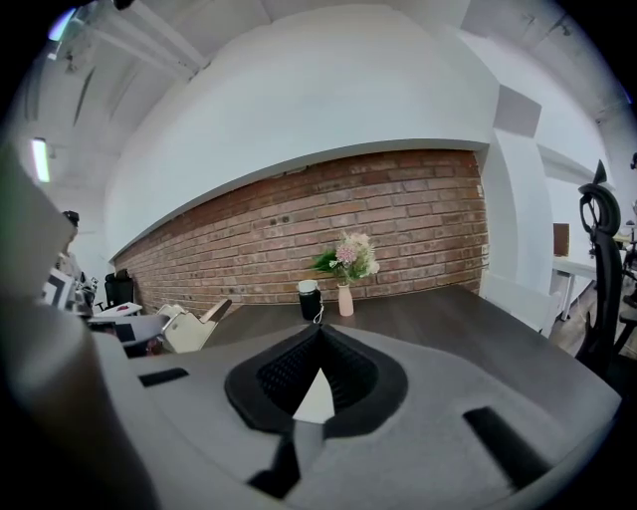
**please estimate depth for the spot at pixel 438,242
A) 60.8 centimetres
B) 90.1 centimetres**
A) 60.8 centimetres

**Identify the one closer to the camera: the spot at pixel 182,225 or the spot at pixel 207,343.
A) the spot at pixel 182,225
B) the spot at pixel 207,343**
B) the spot at pixel 207,343

**The spot at pixel 417,315: less than 23 centimetres from camera?
A) No
B) Yes**
A) No

**Straight-line distance, the spot at pixel 182,225 to the spot at pixel 417,315?
A) 218.8 centimetres
B) 108.1 centimetres
C) 153.8 centimetres**
C) 153.8 centimetres

**Work out how much farther the spot at pixel 203,249 lies from the camera than the spot at pixel 219,366 does.
A) 200.5 centimetres
B) 129.1 centimetres
C) 83.2 centimetres
D) 311.3 centimetres**
C) 83.2 centimetres

